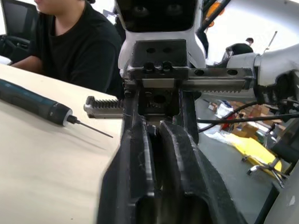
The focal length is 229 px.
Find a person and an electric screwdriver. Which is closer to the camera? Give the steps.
Person: pixel (75, 37), depth ~ 85.3 cm
Electric screwdriver: pixel (27, 101), depth ~ 43.7 cm
Depths: 43.7 < 85.3
Closer: electric screwdriver
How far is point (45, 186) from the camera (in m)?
0.30
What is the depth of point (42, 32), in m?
0.98
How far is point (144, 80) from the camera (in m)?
0.13
